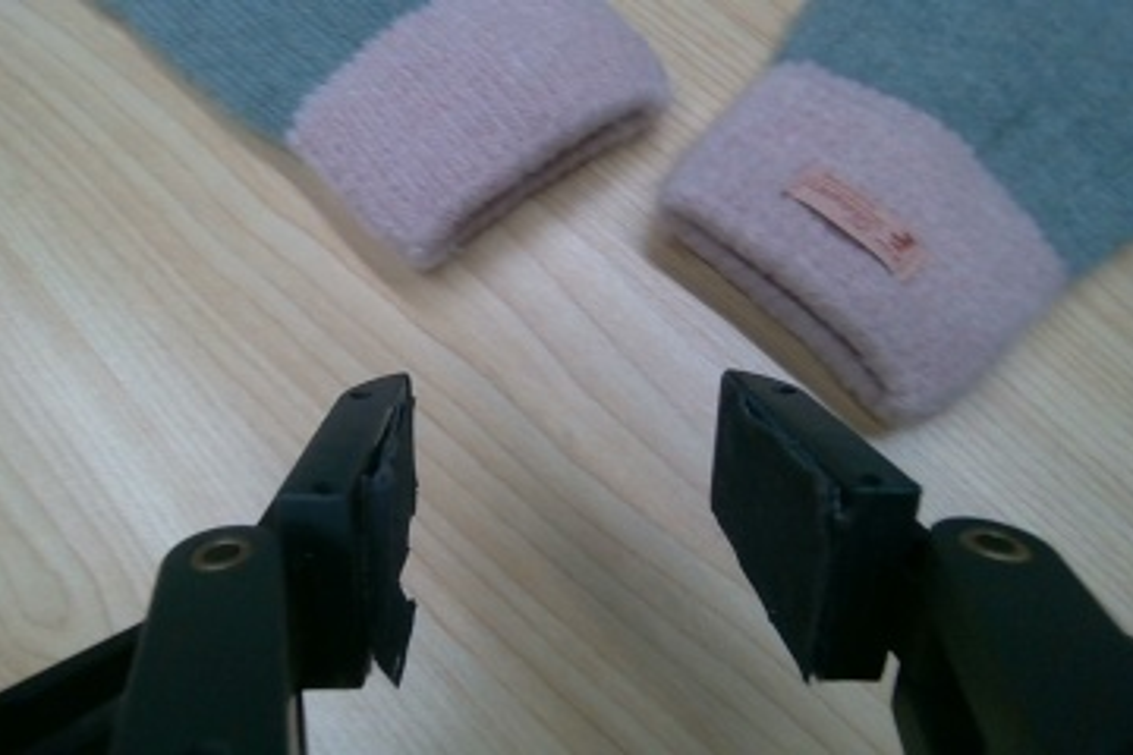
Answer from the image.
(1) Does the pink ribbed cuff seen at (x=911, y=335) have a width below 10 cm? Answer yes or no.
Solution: yes
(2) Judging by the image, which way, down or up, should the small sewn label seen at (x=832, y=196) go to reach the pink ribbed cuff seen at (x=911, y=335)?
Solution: down
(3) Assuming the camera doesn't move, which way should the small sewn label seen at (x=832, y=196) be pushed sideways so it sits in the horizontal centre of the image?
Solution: left
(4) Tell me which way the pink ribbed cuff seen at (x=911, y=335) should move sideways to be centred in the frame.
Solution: left
